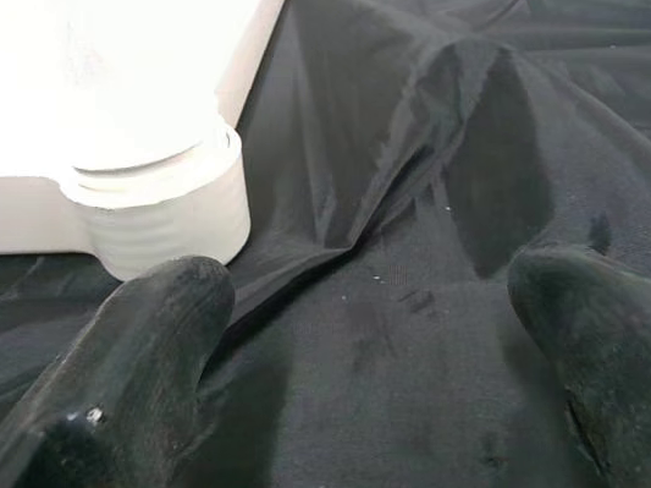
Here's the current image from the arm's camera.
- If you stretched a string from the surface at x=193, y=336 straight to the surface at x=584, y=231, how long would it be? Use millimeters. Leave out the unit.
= 142
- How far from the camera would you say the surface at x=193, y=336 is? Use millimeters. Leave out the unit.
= 80
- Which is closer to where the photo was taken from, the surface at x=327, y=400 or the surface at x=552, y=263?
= surface at x=552, y=263
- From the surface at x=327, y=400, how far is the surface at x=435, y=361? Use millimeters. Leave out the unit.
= 30
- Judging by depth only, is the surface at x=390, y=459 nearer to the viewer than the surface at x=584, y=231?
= Yes
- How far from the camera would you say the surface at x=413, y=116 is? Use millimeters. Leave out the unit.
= 241
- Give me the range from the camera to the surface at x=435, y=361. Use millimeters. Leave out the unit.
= 131
